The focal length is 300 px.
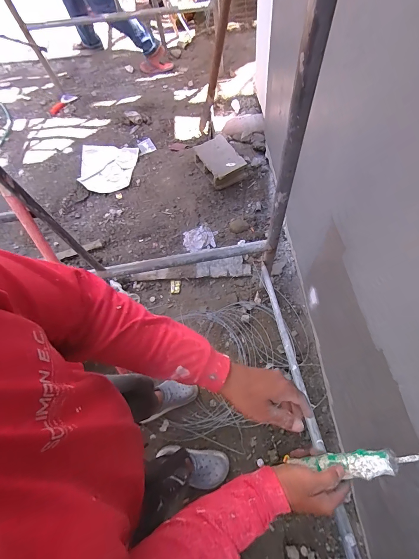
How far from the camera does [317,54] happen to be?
16.71 inches

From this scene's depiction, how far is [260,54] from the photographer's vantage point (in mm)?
1776

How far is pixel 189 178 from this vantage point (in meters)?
1.77

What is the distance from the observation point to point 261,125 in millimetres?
1795

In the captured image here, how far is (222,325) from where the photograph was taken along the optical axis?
143.4 cm

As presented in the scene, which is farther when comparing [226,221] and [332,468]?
[226,221]

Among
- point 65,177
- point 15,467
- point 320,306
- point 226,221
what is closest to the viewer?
point 15,467

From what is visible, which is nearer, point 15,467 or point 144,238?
point 15,467

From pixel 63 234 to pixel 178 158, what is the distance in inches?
47.08

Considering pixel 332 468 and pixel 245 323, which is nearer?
pixel 332 468

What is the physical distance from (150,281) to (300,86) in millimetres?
1207

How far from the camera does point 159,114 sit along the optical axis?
6.553 feet

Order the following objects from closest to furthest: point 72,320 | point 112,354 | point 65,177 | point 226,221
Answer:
point 72,320, point 112,354, point 226,221, point 65,177

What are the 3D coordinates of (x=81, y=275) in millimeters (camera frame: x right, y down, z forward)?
(-157, -8, 387)

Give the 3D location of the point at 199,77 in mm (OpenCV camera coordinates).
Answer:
(-72, -1509, 2085)

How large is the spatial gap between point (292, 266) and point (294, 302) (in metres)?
0.19

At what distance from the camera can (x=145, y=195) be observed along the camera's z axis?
5.731 feet

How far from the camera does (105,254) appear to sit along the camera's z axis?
163.7cm

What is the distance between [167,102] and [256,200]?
1086 millimetres

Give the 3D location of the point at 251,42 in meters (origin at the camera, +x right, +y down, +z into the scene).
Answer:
(0.296, -1.691, 1.939)

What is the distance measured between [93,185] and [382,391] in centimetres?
184.5

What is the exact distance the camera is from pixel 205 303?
1504 millimetres

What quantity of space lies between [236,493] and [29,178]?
6.431ft
